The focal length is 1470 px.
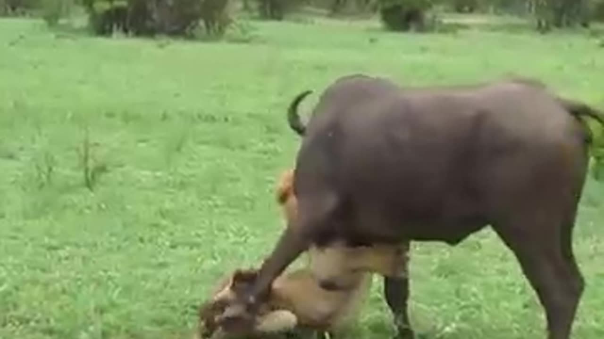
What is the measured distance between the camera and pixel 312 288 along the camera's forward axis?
6348mm

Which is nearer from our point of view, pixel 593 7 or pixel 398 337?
pixel 398 337

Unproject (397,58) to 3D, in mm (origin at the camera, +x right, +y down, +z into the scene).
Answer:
(1549, -1811, 24031)

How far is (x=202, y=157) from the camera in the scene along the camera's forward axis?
12.4m

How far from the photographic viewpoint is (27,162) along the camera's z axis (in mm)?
11883

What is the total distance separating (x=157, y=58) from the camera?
900 inches

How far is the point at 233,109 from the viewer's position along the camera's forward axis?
52.4 feet

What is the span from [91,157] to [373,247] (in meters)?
6.02

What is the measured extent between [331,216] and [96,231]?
11.0ft

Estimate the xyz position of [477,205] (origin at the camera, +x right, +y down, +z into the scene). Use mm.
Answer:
(707, 145, 5934)

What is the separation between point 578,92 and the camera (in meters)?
18.4

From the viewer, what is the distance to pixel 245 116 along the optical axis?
50.6 ft

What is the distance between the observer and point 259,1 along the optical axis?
40.5 metres

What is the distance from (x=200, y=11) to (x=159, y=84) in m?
10.8

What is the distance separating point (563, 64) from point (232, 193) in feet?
45.7

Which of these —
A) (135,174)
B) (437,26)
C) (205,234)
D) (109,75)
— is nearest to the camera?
(205,234)

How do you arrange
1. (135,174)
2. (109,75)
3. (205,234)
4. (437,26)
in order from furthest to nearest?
1. (437,26)
2. (109,75)
3. (135,174)
4. (205,234)

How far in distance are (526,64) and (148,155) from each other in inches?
476

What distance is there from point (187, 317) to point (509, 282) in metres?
1.95

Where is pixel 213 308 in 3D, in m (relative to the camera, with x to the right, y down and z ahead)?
(-0.38, 0.60, 6.39)

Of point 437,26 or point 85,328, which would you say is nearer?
point 85,328

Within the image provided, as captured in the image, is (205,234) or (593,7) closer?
(205,234)

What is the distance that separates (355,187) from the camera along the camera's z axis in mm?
6020
